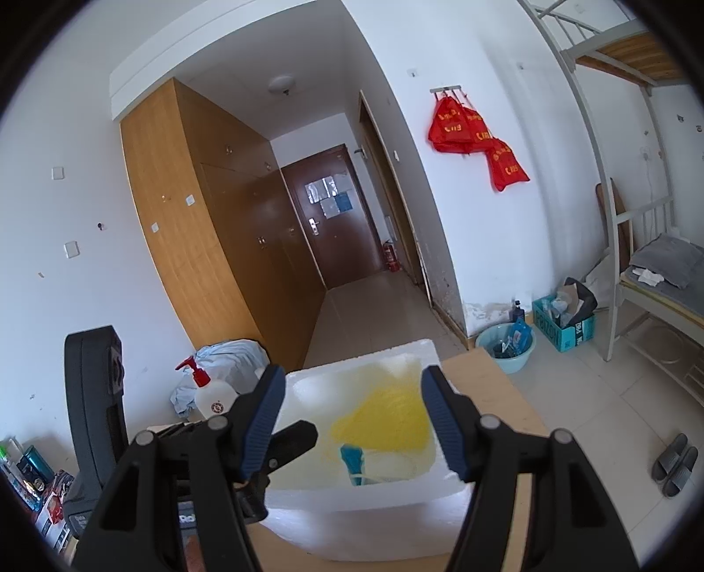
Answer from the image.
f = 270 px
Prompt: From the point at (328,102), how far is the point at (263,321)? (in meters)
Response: 2.90 m

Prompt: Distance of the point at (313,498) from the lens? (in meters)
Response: 0.14 m

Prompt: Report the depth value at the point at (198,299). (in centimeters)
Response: 162 cm

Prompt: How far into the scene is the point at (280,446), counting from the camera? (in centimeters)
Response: 12 cm

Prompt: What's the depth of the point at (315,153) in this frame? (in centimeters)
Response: 355 cm

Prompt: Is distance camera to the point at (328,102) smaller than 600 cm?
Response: Yes

